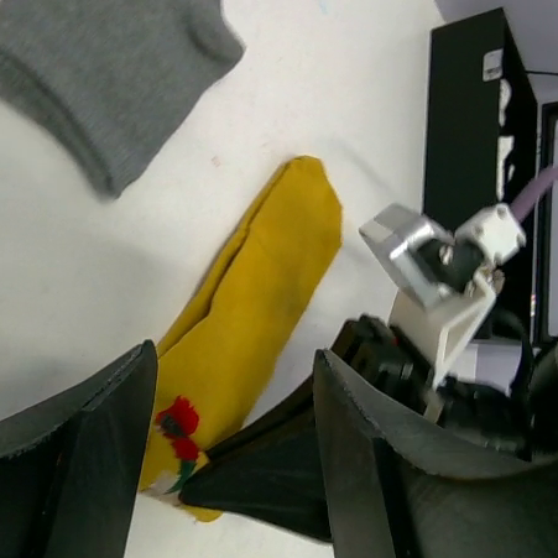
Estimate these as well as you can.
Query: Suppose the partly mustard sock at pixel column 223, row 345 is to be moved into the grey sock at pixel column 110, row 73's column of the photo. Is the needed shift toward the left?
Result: Yes
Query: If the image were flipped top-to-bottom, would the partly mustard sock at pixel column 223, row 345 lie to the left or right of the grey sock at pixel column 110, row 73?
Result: Right
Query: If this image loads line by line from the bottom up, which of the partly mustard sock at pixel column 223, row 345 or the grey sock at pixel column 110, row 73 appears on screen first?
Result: The partly mustard sock
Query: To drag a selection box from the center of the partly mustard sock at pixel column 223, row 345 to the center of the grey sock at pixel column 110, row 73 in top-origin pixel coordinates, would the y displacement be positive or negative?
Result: Negative
